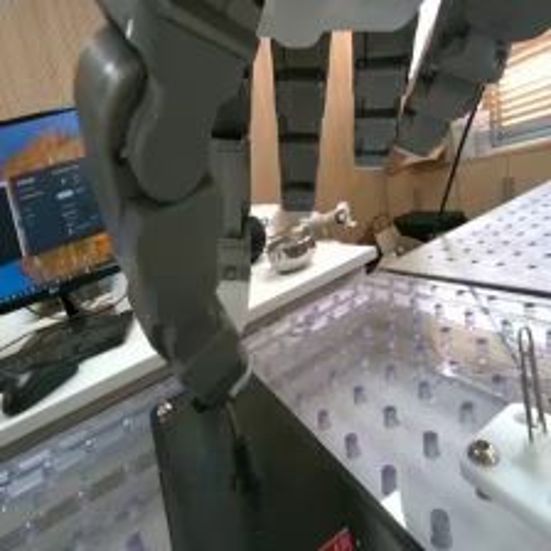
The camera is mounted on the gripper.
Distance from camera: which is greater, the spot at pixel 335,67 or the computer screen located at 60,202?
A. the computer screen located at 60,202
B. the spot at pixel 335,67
B. the spot at pixel 335,67
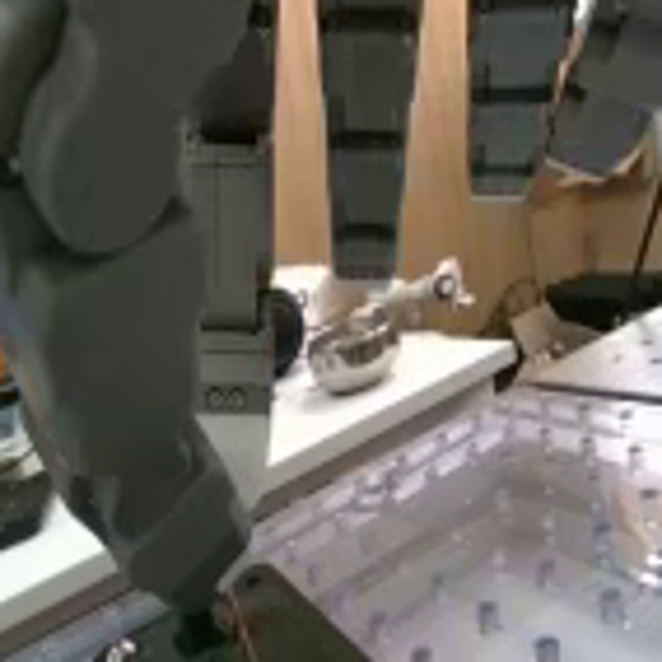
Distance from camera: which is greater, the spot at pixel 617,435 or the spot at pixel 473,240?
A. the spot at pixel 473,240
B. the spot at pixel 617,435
A. the spot at pixel 473,240
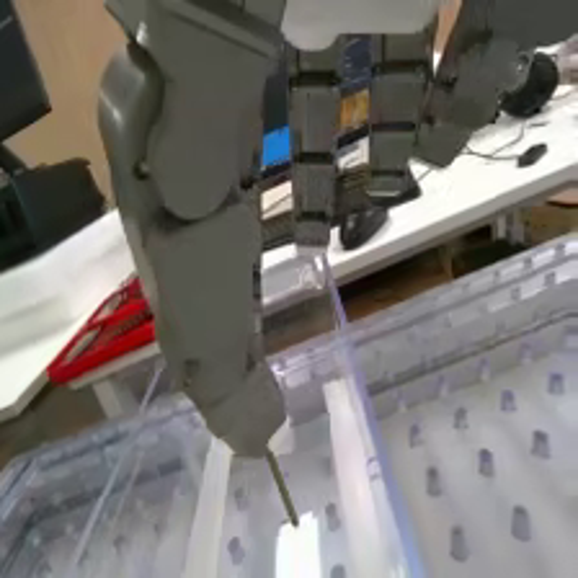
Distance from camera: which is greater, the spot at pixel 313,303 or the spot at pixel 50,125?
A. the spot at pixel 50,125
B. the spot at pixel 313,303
A. the spot at pixel 50,125
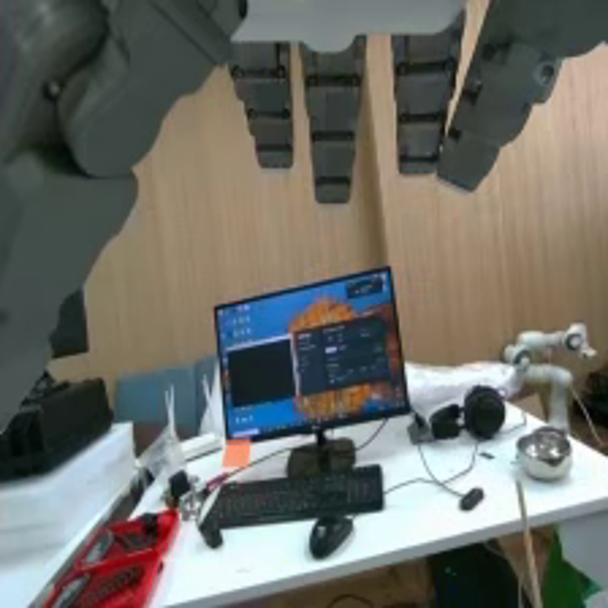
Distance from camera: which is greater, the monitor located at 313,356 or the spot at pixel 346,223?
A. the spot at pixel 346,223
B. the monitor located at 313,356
A. the spot at pixel 346,223
